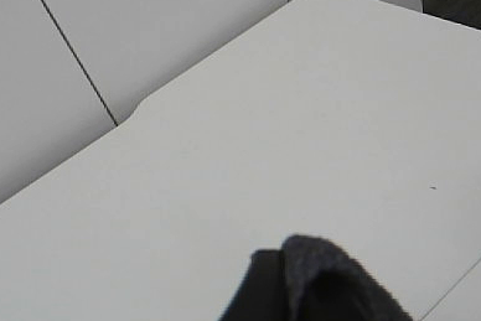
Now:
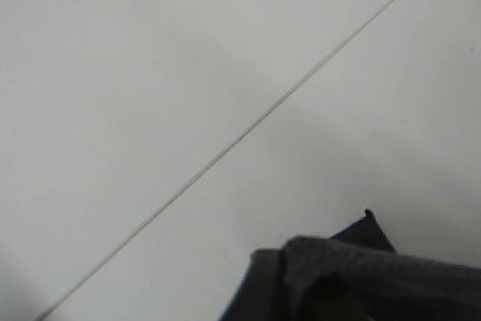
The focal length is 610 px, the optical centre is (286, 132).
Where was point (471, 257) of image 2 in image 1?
out of view
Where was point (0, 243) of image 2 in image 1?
out of view
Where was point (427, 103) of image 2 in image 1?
out of view
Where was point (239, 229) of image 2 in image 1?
out of view
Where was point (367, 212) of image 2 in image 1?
out of view
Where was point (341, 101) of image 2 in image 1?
out of view
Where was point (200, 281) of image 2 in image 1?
out of view
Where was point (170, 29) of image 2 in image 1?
hidden
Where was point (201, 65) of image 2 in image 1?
out of view
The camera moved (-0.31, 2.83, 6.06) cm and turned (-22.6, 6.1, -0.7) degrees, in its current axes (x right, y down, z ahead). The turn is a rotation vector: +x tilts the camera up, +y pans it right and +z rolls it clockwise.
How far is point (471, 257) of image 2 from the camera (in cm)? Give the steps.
Same point in image 1: out of view, so can't triangulate
Depth by eye ~ 43.7 cm
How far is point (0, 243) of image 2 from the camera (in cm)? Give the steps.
Same point in image 1: out of view, so can't triangulate
Depth by eye ~ 51.1 cm
